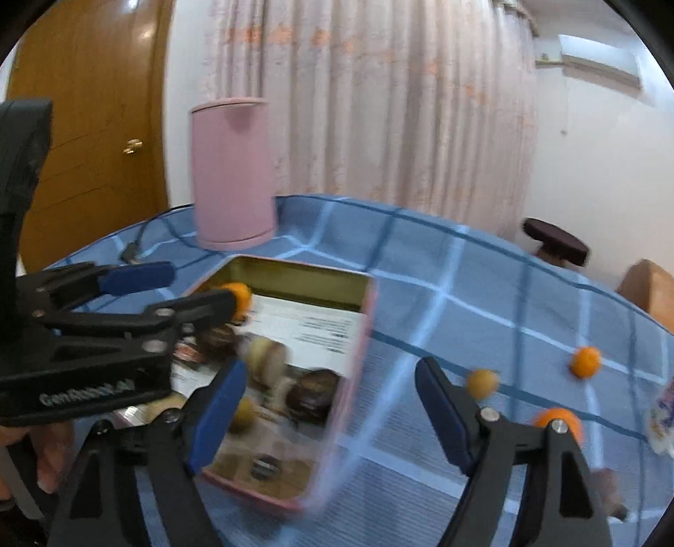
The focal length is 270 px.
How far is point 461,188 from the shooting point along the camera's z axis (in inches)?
60.64

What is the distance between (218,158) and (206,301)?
291 mm

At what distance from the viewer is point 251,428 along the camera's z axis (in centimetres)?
14.4

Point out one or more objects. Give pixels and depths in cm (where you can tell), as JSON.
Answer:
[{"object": "orange", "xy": [240, 298]}, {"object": "tall pink canister", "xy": [232, 172], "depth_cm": 33.6}, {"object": "pink tin box", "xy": [293, 272], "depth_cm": 26.5}, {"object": "small yellowish fruit", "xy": [243, 414], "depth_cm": 13.9}]

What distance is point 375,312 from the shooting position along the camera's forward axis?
27.1cm

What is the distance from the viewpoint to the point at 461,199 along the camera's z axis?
1590 millimetres

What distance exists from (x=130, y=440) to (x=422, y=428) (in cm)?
17.1

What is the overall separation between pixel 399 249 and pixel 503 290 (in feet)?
0.50

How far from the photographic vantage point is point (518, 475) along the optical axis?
4.37 inches

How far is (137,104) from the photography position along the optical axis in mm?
648

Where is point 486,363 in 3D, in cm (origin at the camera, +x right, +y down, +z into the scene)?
(13.9, 8.1, 20.9)

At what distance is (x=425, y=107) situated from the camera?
110.9 cm

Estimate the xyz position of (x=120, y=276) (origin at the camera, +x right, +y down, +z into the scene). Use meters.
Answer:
(-0.137, -0.001, 0.129)

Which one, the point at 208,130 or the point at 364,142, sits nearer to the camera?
the point at 208,130

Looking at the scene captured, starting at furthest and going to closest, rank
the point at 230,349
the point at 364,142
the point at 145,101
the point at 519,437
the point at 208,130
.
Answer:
the point at 364,142 → the point at 145,101 → the point at 208,130 → the point at 230,349 → the point at 519,437

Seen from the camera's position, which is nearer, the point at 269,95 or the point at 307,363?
the point at 307,363

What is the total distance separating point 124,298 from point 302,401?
0.27 m

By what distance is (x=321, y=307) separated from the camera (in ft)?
0.88
